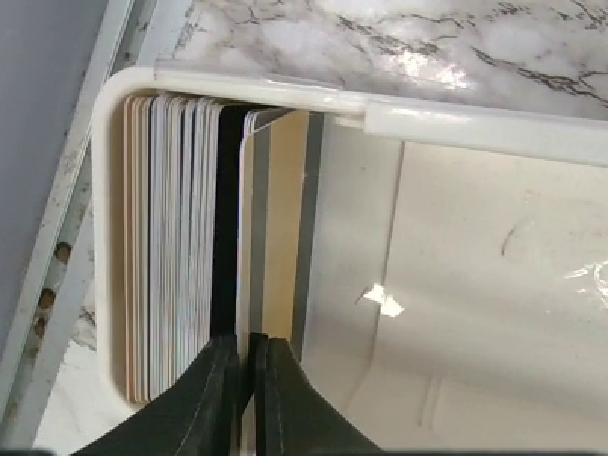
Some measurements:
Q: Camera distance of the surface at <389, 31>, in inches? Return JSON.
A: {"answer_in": 7}
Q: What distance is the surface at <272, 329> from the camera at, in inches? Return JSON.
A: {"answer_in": 7}
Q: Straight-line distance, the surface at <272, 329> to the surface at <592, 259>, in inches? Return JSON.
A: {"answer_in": 4}
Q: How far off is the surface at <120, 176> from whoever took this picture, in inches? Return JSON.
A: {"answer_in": 6}
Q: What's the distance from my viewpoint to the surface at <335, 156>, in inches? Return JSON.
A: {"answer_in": 7}
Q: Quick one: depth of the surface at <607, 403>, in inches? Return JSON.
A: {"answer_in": 7}
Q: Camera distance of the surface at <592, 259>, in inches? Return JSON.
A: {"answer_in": 7}
